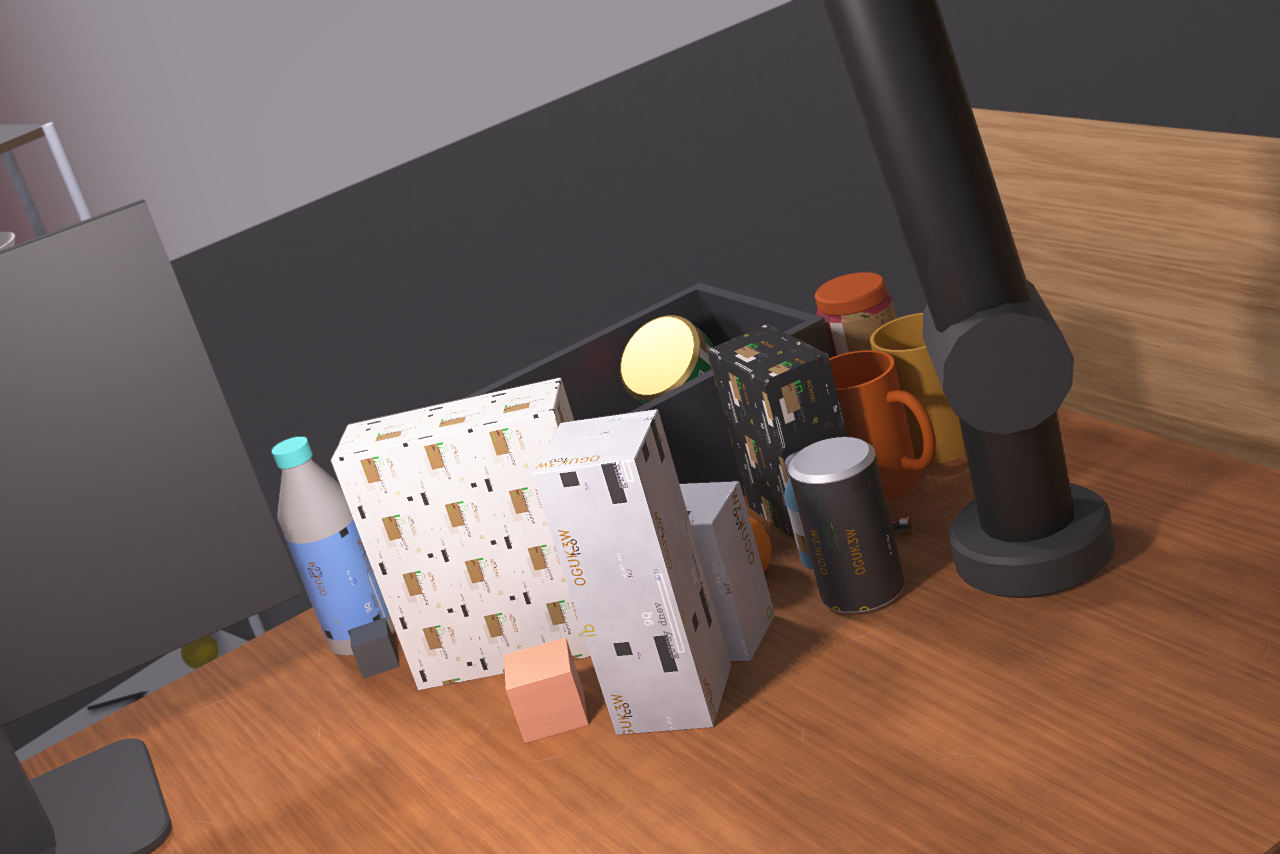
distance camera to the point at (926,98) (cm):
111
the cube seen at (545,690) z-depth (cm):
123
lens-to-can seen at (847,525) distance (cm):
125
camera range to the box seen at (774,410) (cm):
135
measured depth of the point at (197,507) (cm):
127
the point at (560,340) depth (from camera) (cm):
413
